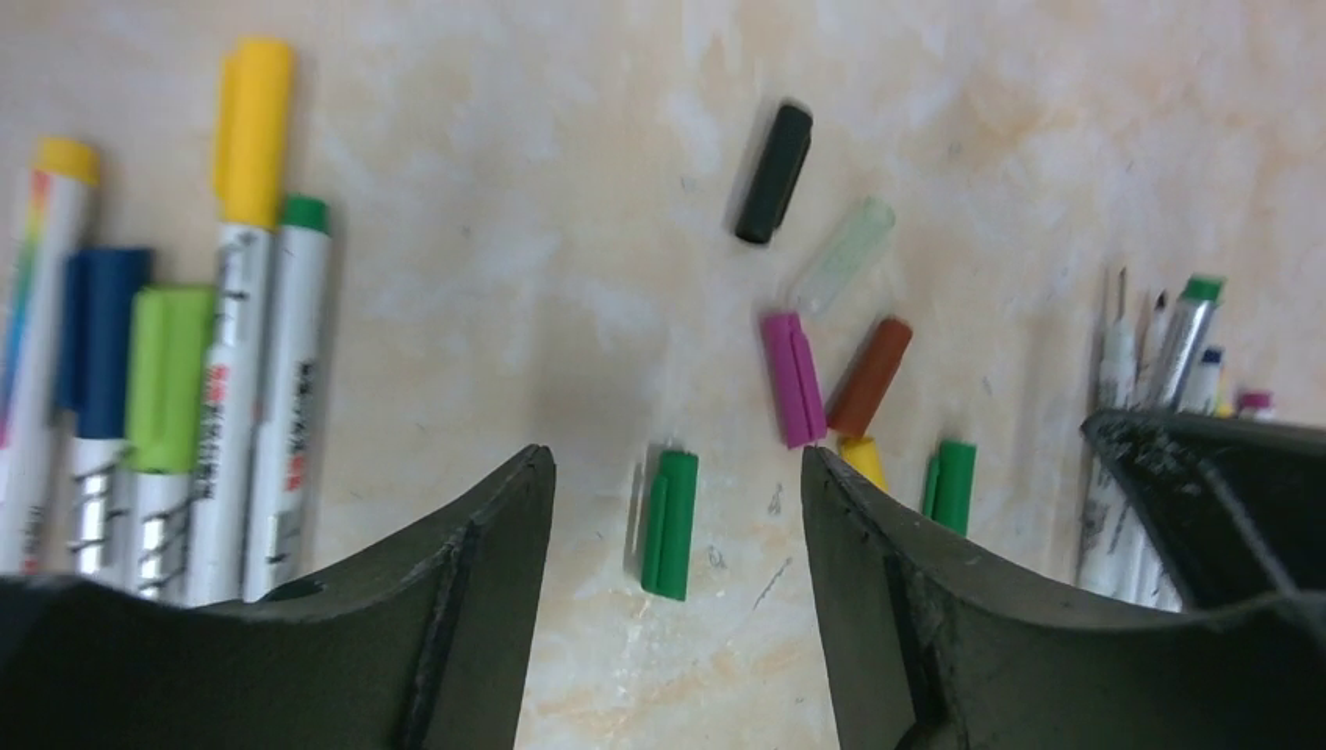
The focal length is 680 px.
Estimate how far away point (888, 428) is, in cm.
22.2
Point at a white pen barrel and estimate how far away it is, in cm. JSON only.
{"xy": [301, 246], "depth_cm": 15.2}
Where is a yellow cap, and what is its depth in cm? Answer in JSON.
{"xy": [246, 163], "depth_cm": 14.7}
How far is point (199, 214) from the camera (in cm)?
15.2
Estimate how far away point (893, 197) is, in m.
0.221
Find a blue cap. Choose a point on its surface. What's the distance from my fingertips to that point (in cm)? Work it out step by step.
Where the fingertips would meet: at (674, 463), depth ≈ 14.9 cm
Blue cap: at (108, 272), depth ≈ 13.8 cm
Ahead = object depth - fingertip depth = 13.8 - 14.9 = -1.1 cm
Right of the fingertips ≈ -11.7 cm
Down from the fingertips ≈ -4.1 cm
Straight-line distance = √(ahead² + right² + down²) = √((-1.1)² + (-11.7)² + (-4.1)²) = 12.4 cm
